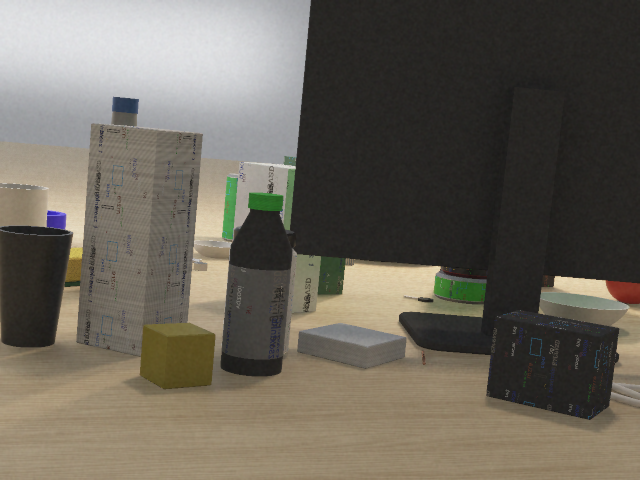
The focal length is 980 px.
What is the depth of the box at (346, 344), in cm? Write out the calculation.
Actual size: about 10.6 cm
Opposite edges: (299, 334), (404, 356)
Size in pixels = sqrt((404 - 299)^2 + (356 - 334)^2) = 107 px
Distance from the camera = focal length * actual size / size in pixels = 980 * 10.6 / 107 = 97.1 cm
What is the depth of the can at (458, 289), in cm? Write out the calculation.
Actual size: about 3.6 cm
Opposite edges: (456, 302), (461, 277)
Size in pixels = sqrt((461 - 456)^2 + (302 - 277)^2) = 25 px
Distance from the camera = focal length * actual size / size in pixels = 980 * 3.6 / 25 = 141.1 cm
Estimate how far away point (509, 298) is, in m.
1.072
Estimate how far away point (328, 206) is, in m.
1.073
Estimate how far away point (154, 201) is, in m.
0.862
